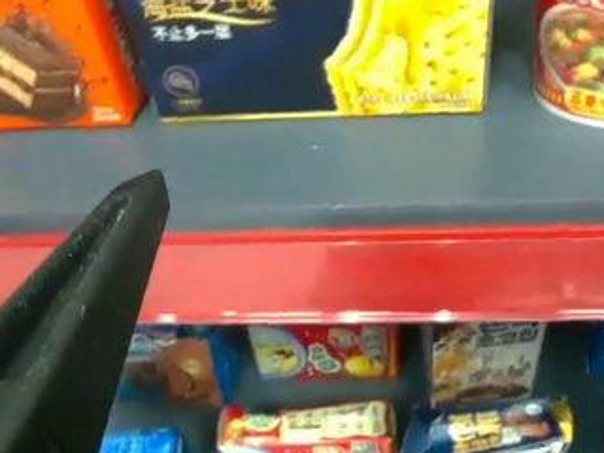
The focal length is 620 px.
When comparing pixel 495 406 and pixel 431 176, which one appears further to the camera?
pixel 495 406

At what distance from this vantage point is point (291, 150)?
290 mm

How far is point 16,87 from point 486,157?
0.228 meters

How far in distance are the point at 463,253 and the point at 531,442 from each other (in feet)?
0.842

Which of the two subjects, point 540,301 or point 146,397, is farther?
point 146,397

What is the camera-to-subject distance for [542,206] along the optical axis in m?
0.244

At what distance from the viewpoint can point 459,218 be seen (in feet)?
0.820

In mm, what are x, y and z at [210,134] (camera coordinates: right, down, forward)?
(-44, -45, 308)

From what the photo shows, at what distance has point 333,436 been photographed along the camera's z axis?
535mm

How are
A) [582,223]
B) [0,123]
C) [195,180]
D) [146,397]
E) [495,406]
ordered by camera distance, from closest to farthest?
[582,223] → [195,180] → [0,123] → [495,406] → [146,397]

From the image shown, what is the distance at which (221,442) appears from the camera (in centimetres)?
55.5

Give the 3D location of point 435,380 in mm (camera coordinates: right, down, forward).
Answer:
(131, 151, 594)

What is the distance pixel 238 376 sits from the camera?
26.63 inches

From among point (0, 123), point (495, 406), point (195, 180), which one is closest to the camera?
point (195, 180)

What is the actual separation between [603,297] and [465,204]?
0.225 ft

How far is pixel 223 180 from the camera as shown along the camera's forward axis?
28.1cm

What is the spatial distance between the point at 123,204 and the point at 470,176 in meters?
0.184

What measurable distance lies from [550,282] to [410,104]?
10.7 centimetres

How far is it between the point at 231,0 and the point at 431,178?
115 millimetres

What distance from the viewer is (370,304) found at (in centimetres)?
25.9

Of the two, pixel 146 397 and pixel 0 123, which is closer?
pixel 0 123

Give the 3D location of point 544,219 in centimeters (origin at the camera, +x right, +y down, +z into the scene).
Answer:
(9.9, -0.3, 24.4)

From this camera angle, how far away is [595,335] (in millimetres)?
629
